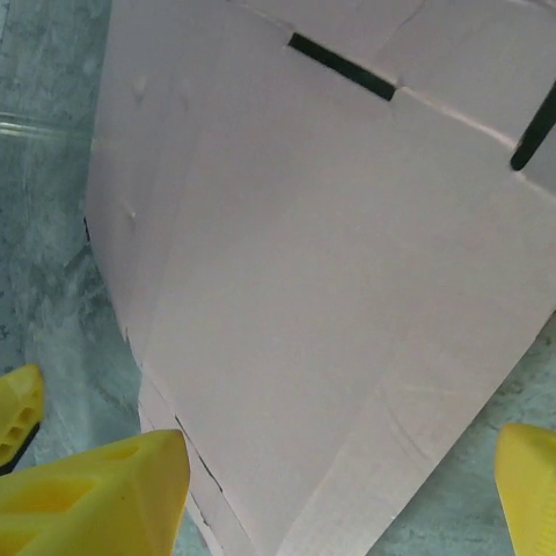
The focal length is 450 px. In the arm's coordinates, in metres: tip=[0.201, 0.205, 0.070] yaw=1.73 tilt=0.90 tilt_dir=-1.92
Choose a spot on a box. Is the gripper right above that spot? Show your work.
Box: pixel (331, 263)
Where the gripper would land: (482, 393)
Offset right in the picture ≈ -0.061 m
Offset up in the picture ≈ 0.037 m
Picture right, in the arm's axes = (cos(yaw), sin(yaw)) = (cos(1.73), sin(1.73)) = (-0.159, 0.987)
Picture up, in the arm's axes = (-sin(yaw), cos(yaw)) = (-0.987, -0.159)
Move = offset right × picture right + offset up × picture up = -0.061 × (-0.159, 0.987) + 0.037 × (-0.987, -0.159) = (-0.027, -0.066) m
Target = tip + move = (0.201, 0.205) + (-0.027, -0.066) = (0.174, 0.139) m
Distance to move = √((-0.027)² + (-0.066)²) = 0.071 m
Lined up (within 0.02 m)? 0.071 ≥ 0.02, so no
